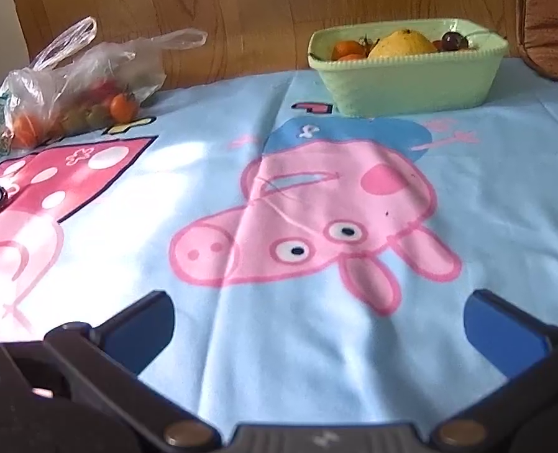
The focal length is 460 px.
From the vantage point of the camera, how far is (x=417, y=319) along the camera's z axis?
0.19 metres

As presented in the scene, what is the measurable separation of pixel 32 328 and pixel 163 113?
0.973 ft

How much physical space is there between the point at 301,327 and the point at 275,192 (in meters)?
0.12

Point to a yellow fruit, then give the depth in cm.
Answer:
[404, 43], 34.5 cm

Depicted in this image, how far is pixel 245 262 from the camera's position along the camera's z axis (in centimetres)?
24.1

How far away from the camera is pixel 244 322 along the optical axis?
20.8 cm

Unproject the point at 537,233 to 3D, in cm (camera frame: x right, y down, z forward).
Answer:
(13.3, 0.6, 21.4)

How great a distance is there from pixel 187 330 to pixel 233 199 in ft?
0.35

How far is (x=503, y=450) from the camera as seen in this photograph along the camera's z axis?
56 mm

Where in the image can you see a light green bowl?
[411, 77]

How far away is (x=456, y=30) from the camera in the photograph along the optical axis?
0.43 metres

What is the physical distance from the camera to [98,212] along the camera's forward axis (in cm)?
31.2

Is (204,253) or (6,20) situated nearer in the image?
(204,253)

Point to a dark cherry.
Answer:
(452, 41)

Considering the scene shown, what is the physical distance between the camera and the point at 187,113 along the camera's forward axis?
0.44m

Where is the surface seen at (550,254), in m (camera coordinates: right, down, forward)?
(0.133, 0.016, 0.200)

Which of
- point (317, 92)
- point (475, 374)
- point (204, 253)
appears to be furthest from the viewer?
point (317, 92)

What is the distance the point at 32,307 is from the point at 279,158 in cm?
19.6

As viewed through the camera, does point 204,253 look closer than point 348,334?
No

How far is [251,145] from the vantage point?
1.165ft

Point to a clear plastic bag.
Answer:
(66, 90)
